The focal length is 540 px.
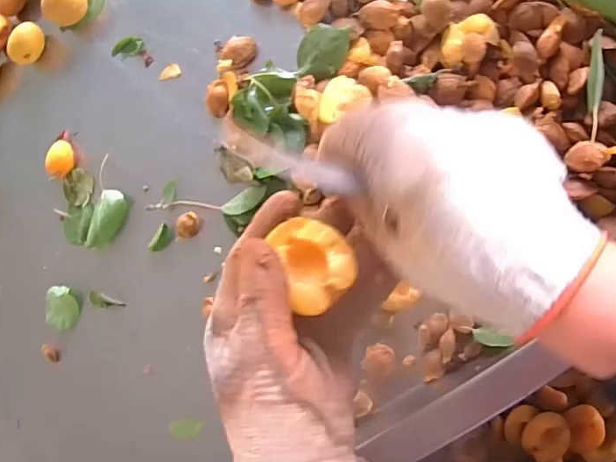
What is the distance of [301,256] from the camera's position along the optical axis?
10.18 inches

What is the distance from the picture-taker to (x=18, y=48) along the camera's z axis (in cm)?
41.7

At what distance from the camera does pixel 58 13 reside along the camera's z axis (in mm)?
407

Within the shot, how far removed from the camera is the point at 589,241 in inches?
8.32

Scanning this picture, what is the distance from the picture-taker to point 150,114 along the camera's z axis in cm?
40.5

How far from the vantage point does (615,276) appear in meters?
0.201

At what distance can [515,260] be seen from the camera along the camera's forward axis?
201 mm

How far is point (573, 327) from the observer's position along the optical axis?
198 millimetres
